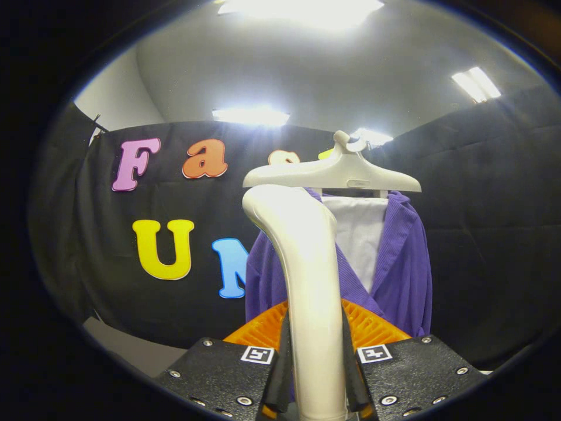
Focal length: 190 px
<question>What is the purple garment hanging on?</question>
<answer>The purple garment is hanging on a white hanger.</answer>
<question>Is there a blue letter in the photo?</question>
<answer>Yes, there is a blue letter on the black backdrop.</answer>
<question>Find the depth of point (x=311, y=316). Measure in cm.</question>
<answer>9.5 cm.</answer>
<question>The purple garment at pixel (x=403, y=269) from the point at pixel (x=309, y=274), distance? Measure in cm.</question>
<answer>Straight line: 27.1 cm.</answer>
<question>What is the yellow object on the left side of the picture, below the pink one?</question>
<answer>A yellow letter U</answer>
